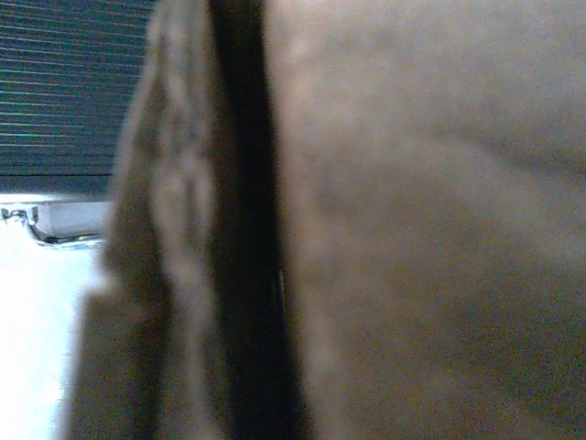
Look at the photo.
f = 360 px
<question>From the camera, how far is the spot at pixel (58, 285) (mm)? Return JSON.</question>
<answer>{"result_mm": 248}</answer>
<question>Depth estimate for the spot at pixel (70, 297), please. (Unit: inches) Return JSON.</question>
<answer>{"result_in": 9.9}</answer>
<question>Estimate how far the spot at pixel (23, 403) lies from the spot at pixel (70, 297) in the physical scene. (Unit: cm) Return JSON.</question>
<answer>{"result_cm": 8.3}</answer>
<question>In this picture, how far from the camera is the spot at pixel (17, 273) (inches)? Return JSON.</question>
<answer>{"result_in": 9.4}</answer>
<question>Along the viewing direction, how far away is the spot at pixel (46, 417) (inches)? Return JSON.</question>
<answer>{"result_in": 10.2}</answer>
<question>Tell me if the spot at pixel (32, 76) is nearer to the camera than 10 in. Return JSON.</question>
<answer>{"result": true}</answer>
